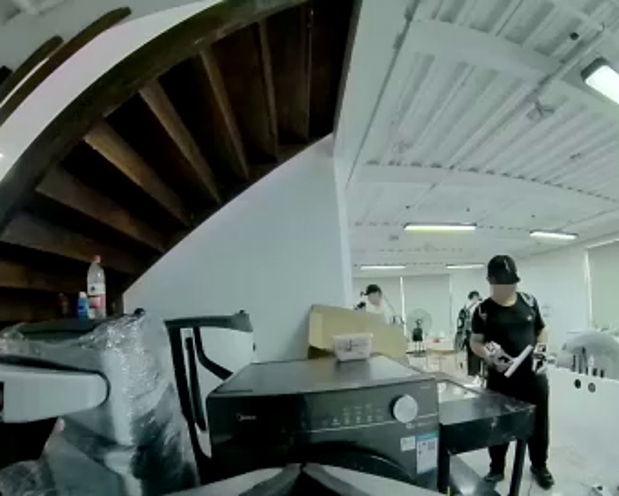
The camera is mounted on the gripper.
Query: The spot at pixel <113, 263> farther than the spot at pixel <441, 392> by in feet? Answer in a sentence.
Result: I'd say 0.8 ft.
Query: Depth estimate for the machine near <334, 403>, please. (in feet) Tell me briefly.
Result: About 1.8 ft.
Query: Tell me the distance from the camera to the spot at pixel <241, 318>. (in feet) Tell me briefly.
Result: 5.4 ft or so.
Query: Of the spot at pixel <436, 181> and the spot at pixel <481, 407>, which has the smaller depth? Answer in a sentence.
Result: The nearer one is the spot at pixel <481, 407>.
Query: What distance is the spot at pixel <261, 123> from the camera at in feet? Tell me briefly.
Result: 6.0 ft.
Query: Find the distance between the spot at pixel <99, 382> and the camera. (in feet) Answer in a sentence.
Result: The depth is 0.4 ft.
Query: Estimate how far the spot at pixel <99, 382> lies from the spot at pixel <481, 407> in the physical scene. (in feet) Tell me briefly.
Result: Just about 4.8 ft.
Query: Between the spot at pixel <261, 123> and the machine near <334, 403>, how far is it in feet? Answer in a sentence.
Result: I'd say 5.8 ft.
